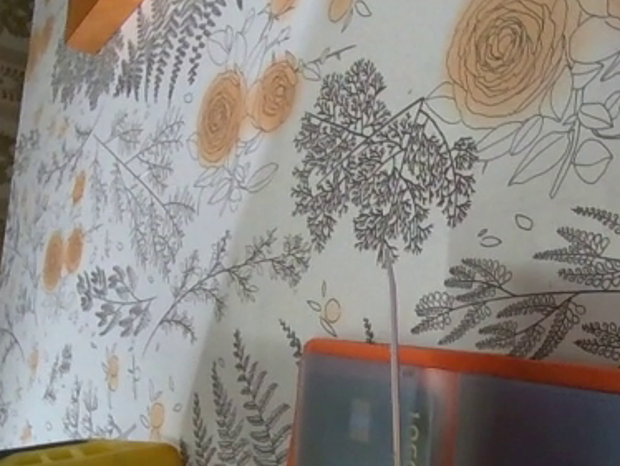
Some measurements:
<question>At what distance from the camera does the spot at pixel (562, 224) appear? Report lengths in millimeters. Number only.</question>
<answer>137</answer>
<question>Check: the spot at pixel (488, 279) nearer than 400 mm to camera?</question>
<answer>yep</answer>
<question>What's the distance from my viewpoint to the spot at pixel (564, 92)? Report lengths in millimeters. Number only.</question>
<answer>142</answer>
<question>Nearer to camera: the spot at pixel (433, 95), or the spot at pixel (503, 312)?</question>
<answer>spot at pixel (503, 312)</answer>
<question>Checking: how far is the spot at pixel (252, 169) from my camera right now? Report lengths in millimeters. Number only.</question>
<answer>251</answer>
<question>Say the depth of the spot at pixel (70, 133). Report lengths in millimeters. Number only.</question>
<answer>450</answer>
